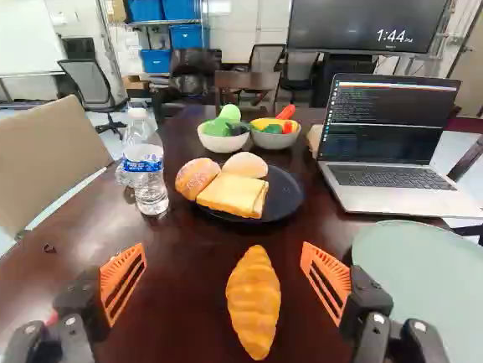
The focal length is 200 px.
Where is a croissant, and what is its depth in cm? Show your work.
Position in the image: (254, 303)
Endpoints: (253, 246), (253, 359)
Apparent span = 359 - 246 = 113 px
True span ≈ 13.6 cm
Depth = focal length · true span / apparent span = 200 · 13.6 / 113 = 24.1 cm
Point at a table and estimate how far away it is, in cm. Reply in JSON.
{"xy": [186, 292], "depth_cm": 27.1}
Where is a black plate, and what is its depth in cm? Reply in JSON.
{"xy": [288, 199], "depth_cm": 42.4}
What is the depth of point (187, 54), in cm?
244.7
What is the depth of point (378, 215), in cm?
38.9
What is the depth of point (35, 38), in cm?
288.0
